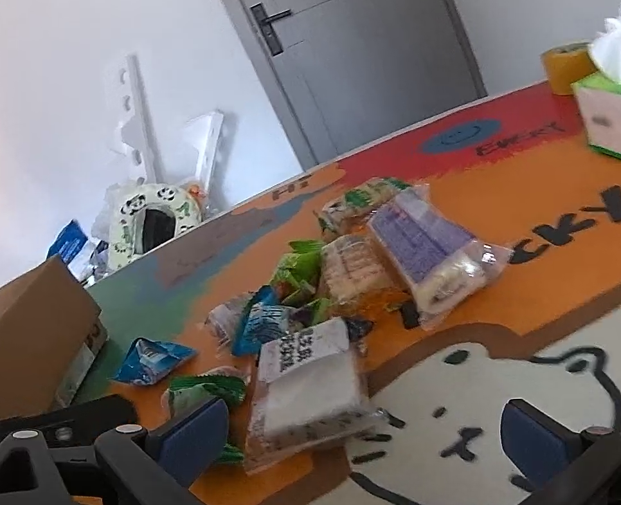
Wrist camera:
> Say the depth of pixel (304, 323). No need to be exact.
Approx. 0.28 meters.
> Say whether pixel (252, 250) sits closer to the lens than pixel (297, 143) does.
Yes.
> Find the depth of pixel (182, 95). No need to be exact.
Approx. 1.94 meters.
